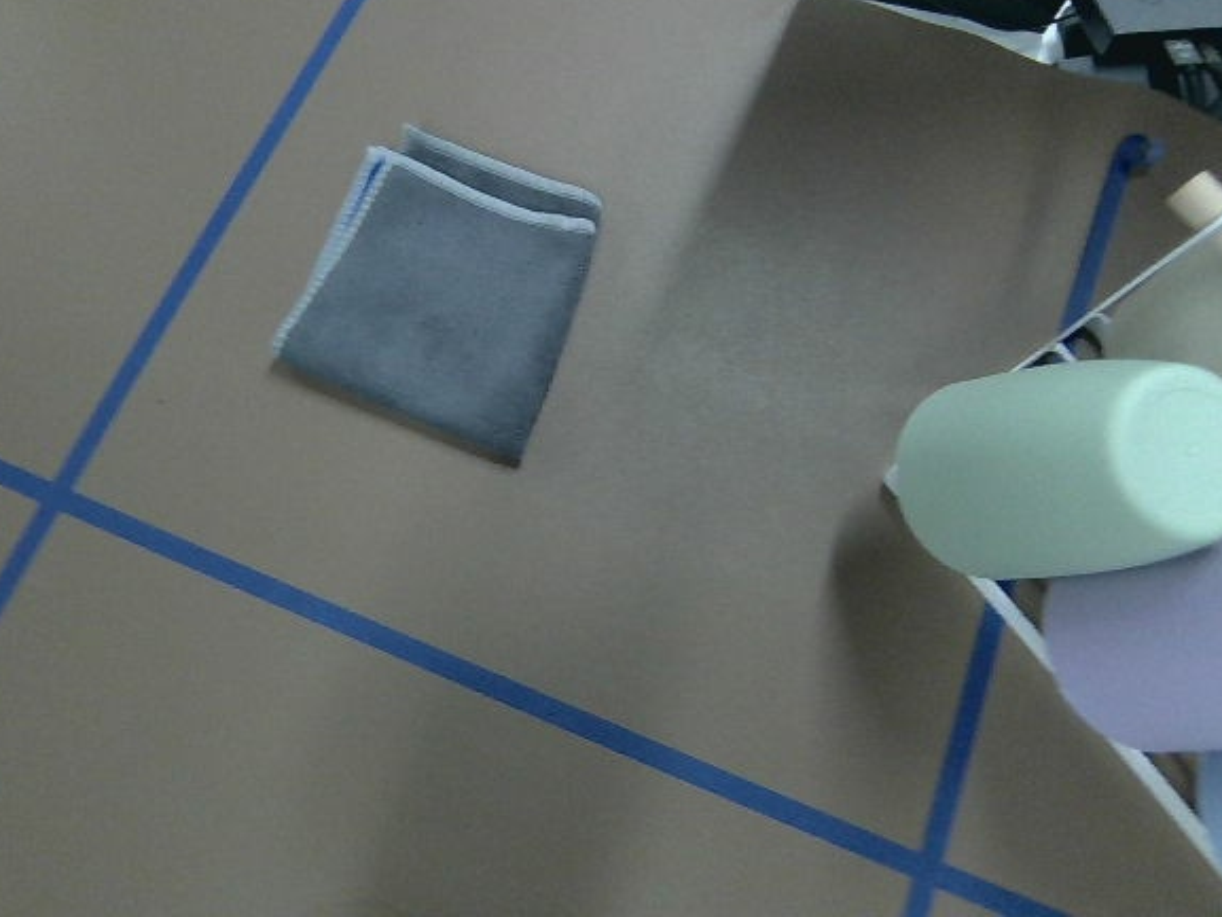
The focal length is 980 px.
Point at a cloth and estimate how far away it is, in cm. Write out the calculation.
Location: (441, 291)
Opposite edges: (391, 416), (498, 162)
Size in the image = sqrt((498 - 391)^2 + (416 - 162)^2) = 276 px
Real size: about 13.5 cm
Distance from the camera = focal length * real size / size in the image = 980 * 13.5 / 276 = 47.9 cm
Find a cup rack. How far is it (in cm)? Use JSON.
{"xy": [1079, 680], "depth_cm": 34.8}
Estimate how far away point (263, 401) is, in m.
0.450
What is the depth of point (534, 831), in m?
0.395
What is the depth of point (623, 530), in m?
0.433
